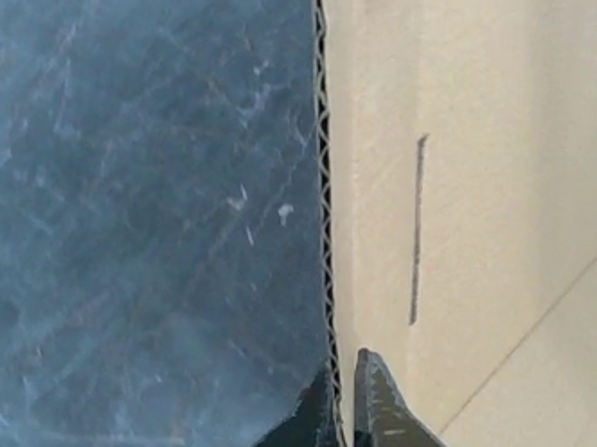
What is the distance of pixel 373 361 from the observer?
0.127m

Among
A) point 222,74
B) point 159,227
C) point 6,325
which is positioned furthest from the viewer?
point 222,74

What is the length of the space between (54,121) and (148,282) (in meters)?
0.085

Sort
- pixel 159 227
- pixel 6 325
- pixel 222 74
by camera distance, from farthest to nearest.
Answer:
pixel 222 74
pixel 159 227
pixel 6 325

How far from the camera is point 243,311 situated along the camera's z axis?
344 millimetres

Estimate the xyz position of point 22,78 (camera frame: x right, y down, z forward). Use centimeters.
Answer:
(-12.4, -6.5, 33.4)

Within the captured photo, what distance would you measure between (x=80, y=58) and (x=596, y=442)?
0.335 metres

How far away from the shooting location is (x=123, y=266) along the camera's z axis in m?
0.331

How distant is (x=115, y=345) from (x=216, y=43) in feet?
0.521

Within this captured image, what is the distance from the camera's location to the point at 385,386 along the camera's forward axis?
113 mm

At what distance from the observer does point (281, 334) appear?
1.141 ft

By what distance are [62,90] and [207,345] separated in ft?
0.446

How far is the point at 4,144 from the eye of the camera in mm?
326

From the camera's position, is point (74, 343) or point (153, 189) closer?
point (74, 343)

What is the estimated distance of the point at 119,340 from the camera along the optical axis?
0.323 meters

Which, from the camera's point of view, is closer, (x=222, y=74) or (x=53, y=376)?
(x=53, y=376)

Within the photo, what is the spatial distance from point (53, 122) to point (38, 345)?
3.99 inches

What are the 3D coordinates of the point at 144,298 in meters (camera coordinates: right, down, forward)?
(-0.070, 0.035, 0.331)

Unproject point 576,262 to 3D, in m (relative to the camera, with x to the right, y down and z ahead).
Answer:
(0.146, 0.021, 0.360)

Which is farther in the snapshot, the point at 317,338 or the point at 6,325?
the point at 317,338

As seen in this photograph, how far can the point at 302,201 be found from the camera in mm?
366

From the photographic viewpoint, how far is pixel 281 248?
35.7 cm

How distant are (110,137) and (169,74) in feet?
0.145
